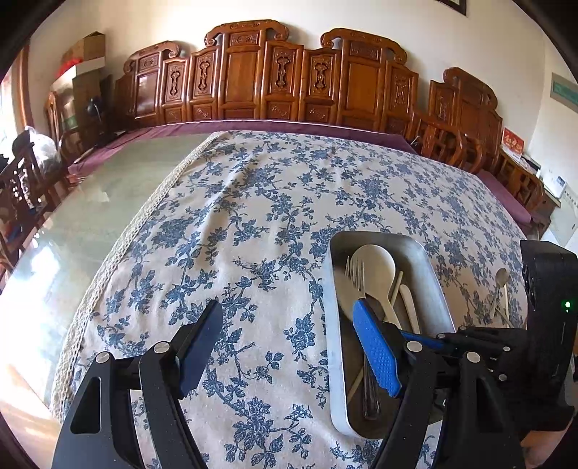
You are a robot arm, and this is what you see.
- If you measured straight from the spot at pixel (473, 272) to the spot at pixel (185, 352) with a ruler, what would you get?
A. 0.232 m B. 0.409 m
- B. 0.409 m
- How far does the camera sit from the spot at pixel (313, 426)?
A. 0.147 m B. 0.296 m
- A. 0.147 m
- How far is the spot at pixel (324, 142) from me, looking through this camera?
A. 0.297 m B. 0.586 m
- B. 0.586 m
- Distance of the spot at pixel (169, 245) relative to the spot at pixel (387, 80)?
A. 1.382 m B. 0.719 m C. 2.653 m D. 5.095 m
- A. 1.382 m
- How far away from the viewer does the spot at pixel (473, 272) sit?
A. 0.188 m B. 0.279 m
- B. 0.279 m
